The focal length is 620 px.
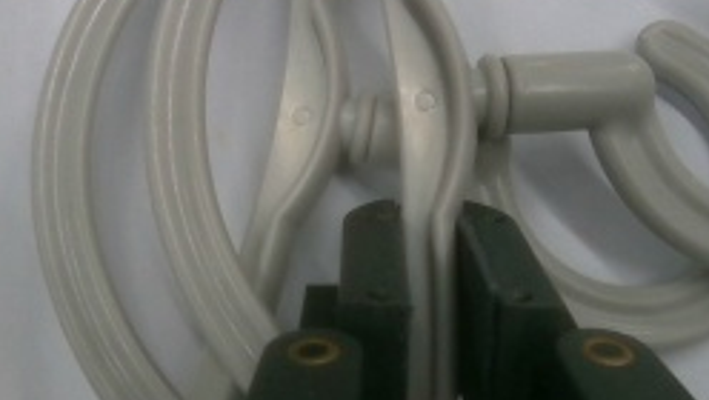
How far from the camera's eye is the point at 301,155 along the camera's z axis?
9.2 centimetres

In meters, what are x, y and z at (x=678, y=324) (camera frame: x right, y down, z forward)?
(0.056, 0.022, 0.106)

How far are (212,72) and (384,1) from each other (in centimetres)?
4.7

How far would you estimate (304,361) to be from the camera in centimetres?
6.4

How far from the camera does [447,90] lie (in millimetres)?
85

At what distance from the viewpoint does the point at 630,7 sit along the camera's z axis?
12.6cm

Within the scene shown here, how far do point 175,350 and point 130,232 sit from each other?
1.07 inches

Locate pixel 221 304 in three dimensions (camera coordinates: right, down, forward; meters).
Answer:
(-0.017, 0.014, 0.081)

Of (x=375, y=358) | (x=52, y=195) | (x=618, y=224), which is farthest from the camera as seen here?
(x=618, y=224)

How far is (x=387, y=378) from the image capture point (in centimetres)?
6.9

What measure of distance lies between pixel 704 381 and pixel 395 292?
0.233 ft

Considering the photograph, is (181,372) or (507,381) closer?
(507,381)

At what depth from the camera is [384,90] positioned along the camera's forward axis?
98 mm

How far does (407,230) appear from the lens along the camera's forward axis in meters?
0.084

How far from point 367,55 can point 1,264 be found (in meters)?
0.077

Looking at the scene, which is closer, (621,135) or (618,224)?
(621,135)

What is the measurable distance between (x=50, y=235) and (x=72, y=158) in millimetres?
12

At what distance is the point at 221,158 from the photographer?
0.119 metres

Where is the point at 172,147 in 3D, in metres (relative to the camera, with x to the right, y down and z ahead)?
(-0.025, -0.007, 0.085)

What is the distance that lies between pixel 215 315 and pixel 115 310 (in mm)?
16

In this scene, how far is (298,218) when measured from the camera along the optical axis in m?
0.090

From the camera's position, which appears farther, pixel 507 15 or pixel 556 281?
pixel 507 15

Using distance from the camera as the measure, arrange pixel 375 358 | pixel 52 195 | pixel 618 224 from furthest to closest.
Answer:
pixel 618 224
pixel 52 195
pixel 375 358
